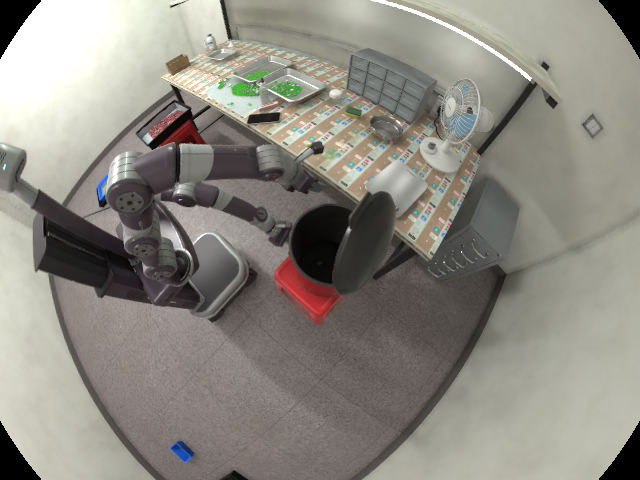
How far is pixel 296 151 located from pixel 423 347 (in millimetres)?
1377

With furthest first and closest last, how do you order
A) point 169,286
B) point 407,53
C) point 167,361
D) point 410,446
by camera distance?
point 167,361 > point 410,446 > point 407,53 > point 169,286

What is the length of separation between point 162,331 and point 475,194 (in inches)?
86.93

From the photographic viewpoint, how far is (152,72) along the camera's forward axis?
1597mm

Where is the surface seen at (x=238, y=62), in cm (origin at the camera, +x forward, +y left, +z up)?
(112.1, 56.7, 123.6)

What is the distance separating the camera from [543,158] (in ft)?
2.031

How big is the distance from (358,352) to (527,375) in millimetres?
1000

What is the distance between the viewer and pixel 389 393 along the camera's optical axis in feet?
3.718

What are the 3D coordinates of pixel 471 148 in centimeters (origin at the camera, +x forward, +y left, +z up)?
(89.3, -78.5, 47.4)

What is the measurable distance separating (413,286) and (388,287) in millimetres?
183

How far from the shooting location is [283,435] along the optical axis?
40.05 inches

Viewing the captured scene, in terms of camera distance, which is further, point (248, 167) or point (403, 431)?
point (403, 431)

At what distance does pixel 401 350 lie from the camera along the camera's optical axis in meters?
1.232

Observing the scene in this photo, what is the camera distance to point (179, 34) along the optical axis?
1.460 meters

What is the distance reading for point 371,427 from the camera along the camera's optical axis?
1.048 meters

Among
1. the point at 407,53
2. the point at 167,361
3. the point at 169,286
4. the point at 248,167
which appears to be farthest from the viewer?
the point at 167,361

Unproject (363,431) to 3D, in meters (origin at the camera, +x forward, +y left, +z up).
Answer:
(1.038, -0.282, -1.240)

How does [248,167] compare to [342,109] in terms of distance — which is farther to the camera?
[342,109]

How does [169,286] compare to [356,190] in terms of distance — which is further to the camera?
[356,190]

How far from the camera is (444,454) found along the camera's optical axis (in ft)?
2.007

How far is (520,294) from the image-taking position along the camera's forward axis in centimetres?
102.3

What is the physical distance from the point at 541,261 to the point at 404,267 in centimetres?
104.2

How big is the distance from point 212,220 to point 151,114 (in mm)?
2127
